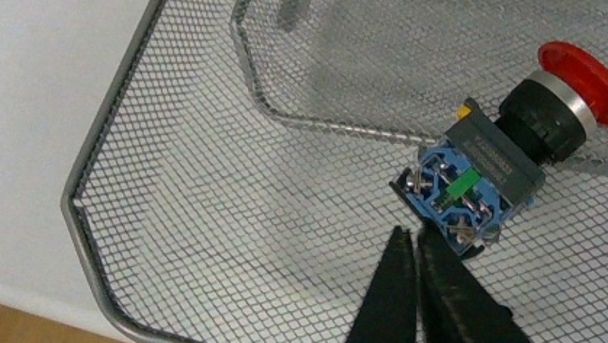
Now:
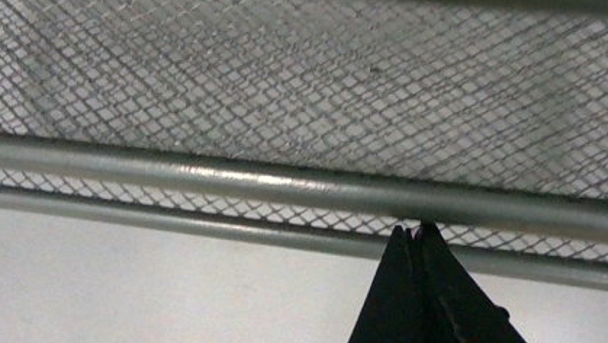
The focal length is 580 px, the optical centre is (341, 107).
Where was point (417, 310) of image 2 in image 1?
on the gripper
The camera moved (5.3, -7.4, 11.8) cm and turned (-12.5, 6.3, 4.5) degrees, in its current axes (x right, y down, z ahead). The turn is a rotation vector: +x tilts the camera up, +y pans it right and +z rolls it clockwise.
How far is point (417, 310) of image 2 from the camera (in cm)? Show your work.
Match in image 1: it moves with the camera, so can't triangulate
Estimated depth ≈ 7.8 cm
